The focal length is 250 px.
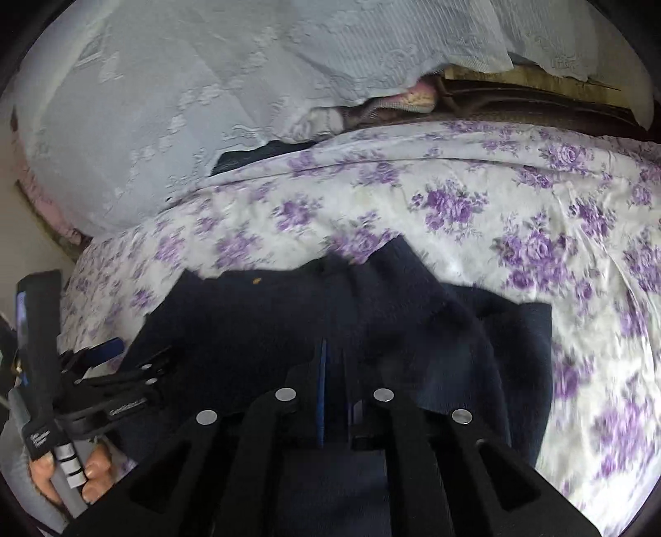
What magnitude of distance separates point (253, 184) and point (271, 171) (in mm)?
36

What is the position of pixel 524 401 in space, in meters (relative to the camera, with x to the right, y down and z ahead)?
(0.106, 0.067, 0.098)

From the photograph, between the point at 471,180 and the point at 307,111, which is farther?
the point at 307,111

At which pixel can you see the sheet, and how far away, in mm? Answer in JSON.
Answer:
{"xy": [516, 215], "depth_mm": 170}

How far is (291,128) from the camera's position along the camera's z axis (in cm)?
38.8

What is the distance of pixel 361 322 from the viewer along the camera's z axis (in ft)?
0.541

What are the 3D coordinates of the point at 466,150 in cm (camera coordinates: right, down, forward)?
(13.1, -12.7, 19.9)

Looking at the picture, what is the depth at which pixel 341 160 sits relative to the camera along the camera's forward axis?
0.271 m

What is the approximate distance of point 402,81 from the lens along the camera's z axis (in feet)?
0.921

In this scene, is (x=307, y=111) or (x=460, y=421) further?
(x=307, y=111)

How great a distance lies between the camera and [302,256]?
9.96 inches

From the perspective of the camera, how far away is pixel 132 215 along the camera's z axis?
0.602m

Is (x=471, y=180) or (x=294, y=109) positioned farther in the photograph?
(x=294, y=109)

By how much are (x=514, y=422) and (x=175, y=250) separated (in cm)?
45.1

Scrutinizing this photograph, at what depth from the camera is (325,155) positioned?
10.99 inches

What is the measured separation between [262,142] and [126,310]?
391mm

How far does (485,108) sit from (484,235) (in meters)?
0.260

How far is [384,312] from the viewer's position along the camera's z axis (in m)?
0.163
